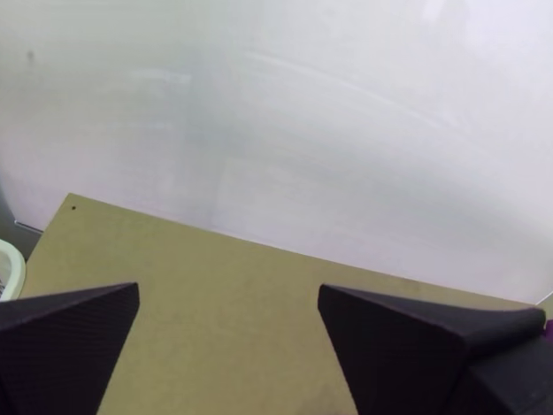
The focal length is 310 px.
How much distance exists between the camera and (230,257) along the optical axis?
1.390 ft

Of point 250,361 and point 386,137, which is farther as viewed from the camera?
point 386,137

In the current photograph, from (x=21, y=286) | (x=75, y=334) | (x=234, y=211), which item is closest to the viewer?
(x=75, y=334)

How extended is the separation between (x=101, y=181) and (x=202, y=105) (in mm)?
291

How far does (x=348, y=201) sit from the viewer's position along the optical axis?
1.794ft

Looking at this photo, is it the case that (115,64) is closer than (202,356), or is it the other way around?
(202,356)

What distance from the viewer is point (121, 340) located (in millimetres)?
82

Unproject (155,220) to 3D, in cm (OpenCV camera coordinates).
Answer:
(-17.8, 1.9, 42.4)

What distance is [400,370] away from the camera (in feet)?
0.21

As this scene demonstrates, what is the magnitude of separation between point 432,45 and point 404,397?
0.43 metres

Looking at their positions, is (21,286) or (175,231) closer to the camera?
(21,286)

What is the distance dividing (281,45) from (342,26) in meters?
0.09

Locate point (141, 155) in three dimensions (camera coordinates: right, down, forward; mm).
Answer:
(-238, -95, 499)

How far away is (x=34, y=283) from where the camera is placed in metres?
0.30

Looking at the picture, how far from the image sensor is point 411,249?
2.034 feet

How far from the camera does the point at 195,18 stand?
0.34 metres

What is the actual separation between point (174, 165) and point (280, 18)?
1.014 feet

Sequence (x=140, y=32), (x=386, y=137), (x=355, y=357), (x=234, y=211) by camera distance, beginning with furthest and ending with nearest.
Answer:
(x=234, y=211) → (x=386, y=137) → (x=140, y=32) → (x=355, y=357)

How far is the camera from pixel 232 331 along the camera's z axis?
0.35m

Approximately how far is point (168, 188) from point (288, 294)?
0.30 m

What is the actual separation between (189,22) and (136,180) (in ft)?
1.05

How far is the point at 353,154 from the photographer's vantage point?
1.573 feet

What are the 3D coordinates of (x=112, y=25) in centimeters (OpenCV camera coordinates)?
(-22.2, -26.6, 33.3)
